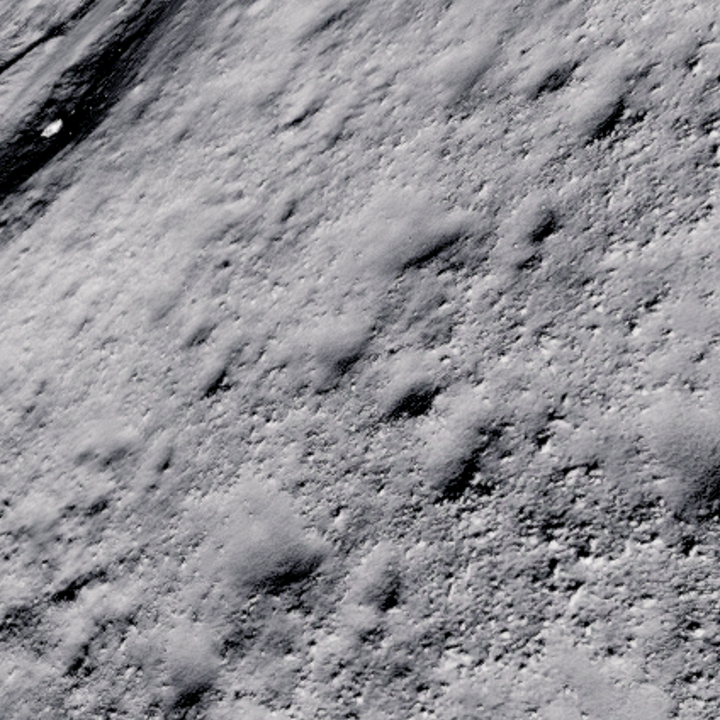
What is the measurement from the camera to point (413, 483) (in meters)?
5.52

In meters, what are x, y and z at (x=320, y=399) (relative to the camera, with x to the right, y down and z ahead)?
(-0.48, 0.52, 6.68)

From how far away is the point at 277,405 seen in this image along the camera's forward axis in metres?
7.04

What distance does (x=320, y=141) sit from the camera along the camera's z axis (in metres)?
8.83

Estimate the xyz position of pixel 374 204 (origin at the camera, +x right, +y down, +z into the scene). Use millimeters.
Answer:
(213, -2053, 7546)

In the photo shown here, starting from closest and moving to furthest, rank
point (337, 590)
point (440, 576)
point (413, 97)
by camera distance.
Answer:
point (440, 576) < point (337, 590) < point (413, 97)

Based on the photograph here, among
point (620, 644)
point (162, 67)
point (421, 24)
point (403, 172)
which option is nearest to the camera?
point (620, 644)

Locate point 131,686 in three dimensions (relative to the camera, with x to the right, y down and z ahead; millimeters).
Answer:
(-2796, 4033, 6444)

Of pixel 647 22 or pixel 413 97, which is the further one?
pixel 413 97

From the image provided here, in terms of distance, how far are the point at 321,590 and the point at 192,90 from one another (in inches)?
410

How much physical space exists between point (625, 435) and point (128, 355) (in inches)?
309

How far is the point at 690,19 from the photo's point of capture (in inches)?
232

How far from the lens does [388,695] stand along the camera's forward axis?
15.6 feet

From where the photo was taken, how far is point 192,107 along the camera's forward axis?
11428mm

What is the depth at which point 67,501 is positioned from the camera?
8.62 meters

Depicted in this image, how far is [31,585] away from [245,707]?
4724mm

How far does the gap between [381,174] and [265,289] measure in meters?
2.30

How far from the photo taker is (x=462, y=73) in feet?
24.9

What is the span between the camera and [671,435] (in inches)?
172

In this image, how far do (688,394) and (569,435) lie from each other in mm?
1013

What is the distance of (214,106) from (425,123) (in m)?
5.24

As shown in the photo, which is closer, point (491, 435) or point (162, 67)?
point (491, 435)

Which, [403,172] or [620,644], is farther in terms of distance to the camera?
[403,172]
